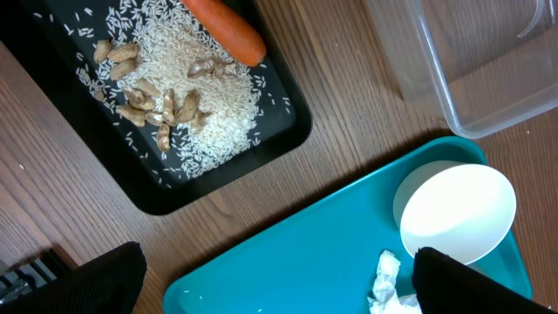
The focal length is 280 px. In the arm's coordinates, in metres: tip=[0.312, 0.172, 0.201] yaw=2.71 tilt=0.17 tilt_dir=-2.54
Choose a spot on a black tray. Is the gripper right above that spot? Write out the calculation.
Black tray: at (36, 38)
Where the gripper would land: (262, 128)
Error right in the image ≈ -0.196 m
Error up in the image ≈ 0.083 m
Image right, in the arm's axes = (cos(yaw), sin(yaw)) = (cos(2.71), sin(2.71)) = (-0.908, 0.418)
Image up, in the arm's axes = (-sin(yaw), cos(yaw)) = (-0.418, -0.908)
Move = error right · image right + error up · image up = -0.196 · (-0.908, 0.418) + 0.083 · (-0.418, -0.908) = (0.143, -0.157) m
Goal = tip + move = (0.312, 0.172) + (0.143, -0.157) = (0.455, 0.015) m
Distance to move = √(0.143² + (-0.157)²) = 0.212 m
Lined up (within 0.02 m)? 0.212 ≥ 0.02, so no
